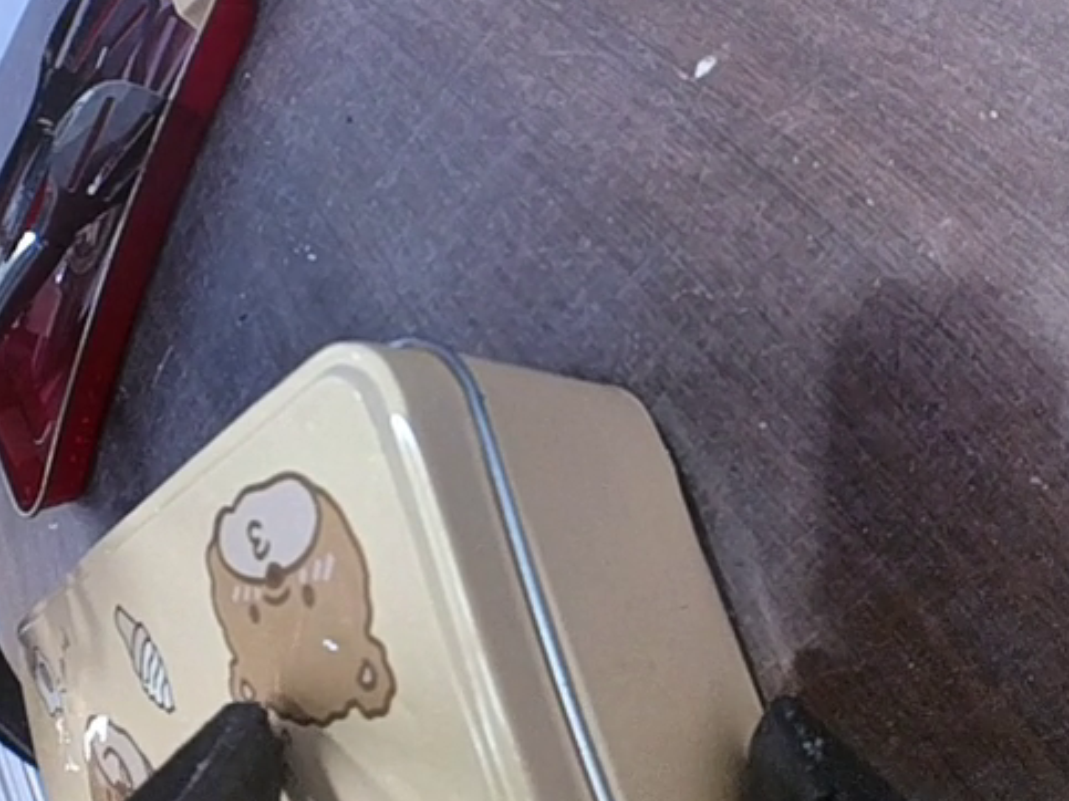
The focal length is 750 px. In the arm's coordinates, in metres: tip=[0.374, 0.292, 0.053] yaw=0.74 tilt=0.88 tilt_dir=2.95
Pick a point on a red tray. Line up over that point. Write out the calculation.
Red tray: pixel (47, 381)
Spot straight below the gripper: (509, 744)
Error right in the image: about -0.278 m
Error up in the image: about 0.091 m
Image right, in the arm's axes = (cos(yaw), sin(yaw)) = (cos(0.74), sin(0.74)) = (0.738, 0.674)
Image up, in the arm's axes = (-sin(yaw), cos(yaw)) = (-0.674, 0.738)
Move = error right * image right + error up * image up = -0.278 * (0.738, 0.674) + 0.091 * (-0.674, 0.738) = (-0.266, -0.120) m
New position = tip + move = (0.374, 0.292) + (-0.266, -0.120) = (0.108, 0.172) m
Distance to move = sqrt((-0.266)^2 + (-0.120)^2) = 0.292 m
Lined up before the move (within 0.02 m)? 0.292 >= 0.02, so no
